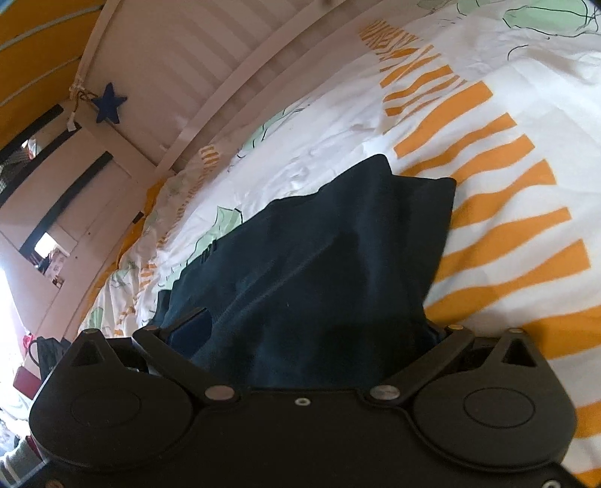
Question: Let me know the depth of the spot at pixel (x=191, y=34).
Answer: I'd say 85.9 centimetres.

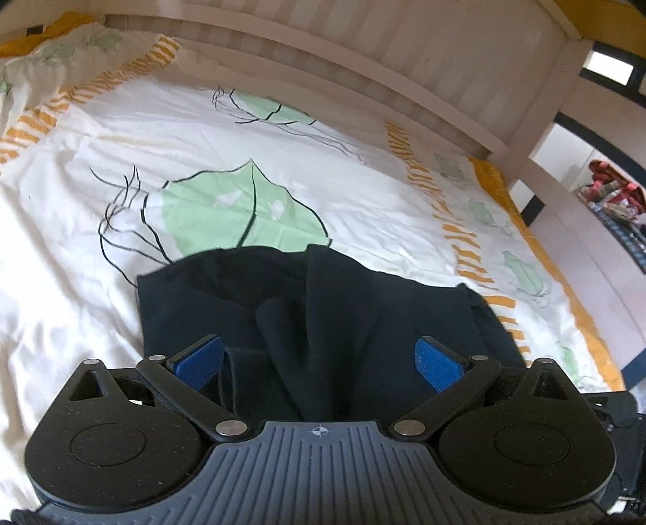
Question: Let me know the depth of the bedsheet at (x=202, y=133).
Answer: I'd say 43.8 centimetres.

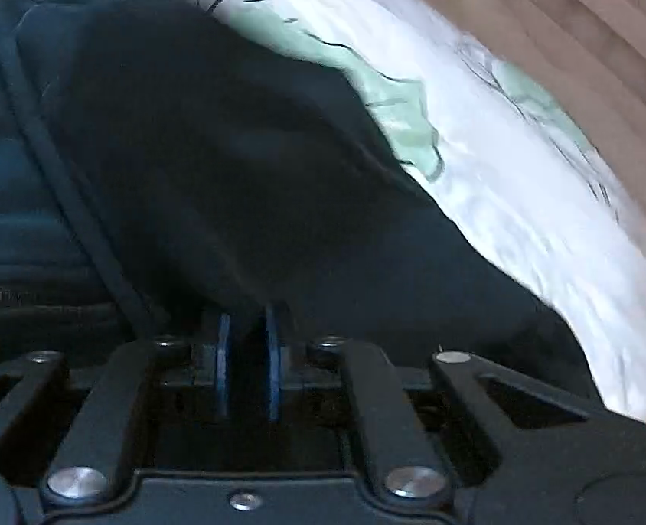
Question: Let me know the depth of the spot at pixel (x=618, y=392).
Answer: I'd say 38.0 centimetres.

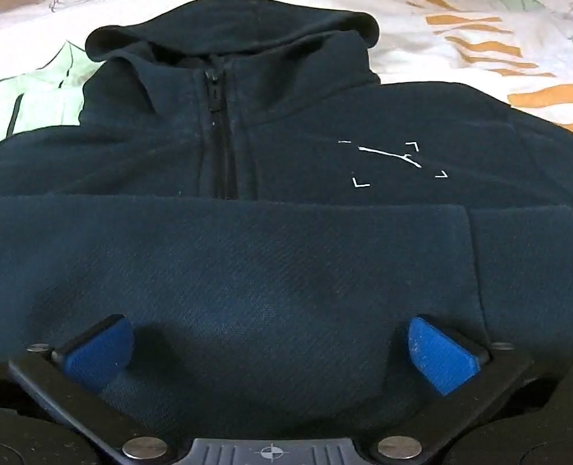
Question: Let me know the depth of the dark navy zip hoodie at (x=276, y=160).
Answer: I'd say 20.8 centimetres.

